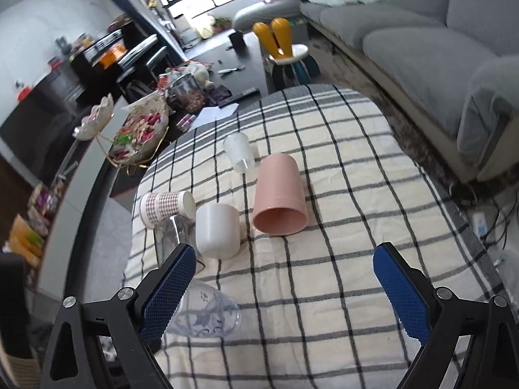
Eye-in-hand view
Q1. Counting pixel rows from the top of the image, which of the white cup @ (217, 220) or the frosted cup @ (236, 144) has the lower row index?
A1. the frosted cup

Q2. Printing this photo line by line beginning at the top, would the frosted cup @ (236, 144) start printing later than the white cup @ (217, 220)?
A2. no

